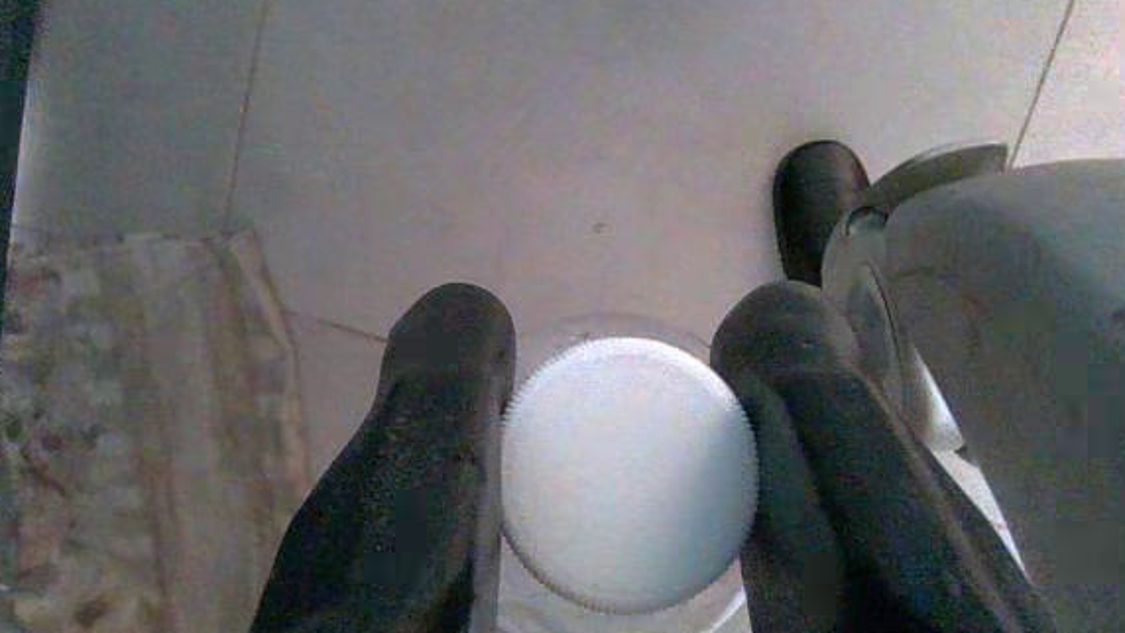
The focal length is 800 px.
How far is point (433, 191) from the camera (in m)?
0.64
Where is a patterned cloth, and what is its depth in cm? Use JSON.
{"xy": [122, 441], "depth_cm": 70.4}
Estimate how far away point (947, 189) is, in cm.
22.5
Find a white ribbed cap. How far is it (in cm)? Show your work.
Pixel: (622, 466)
Edges: (630, 337), (630, 614)
Size in pixels = 614 - 337 = 277 px
Actual size ≈ 2.8 cm
Distance = focal length * actual size / size in pixels = 800 * 2.8 / 277 = 8.1 cm
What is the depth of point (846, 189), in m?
0.56
